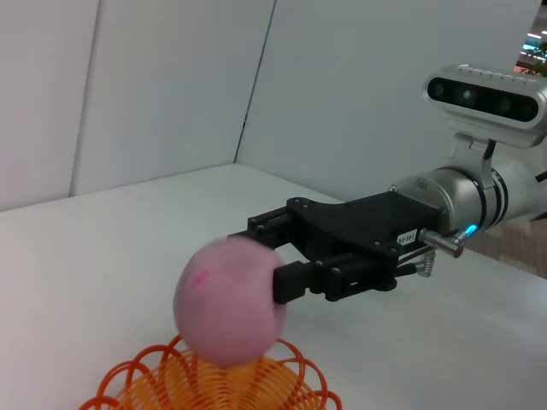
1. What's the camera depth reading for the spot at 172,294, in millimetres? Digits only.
452
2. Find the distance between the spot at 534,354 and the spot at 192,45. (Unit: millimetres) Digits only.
540
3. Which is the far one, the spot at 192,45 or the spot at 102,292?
spot at 192,45
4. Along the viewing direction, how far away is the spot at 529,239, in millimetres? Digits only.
2232
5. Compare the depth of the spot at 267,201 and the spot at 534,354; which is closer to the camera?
spot at 534,354
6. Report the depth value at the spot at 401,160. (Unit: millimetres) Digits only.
830
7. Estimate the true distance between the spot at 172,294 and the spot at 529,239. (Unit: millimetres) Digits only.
2144
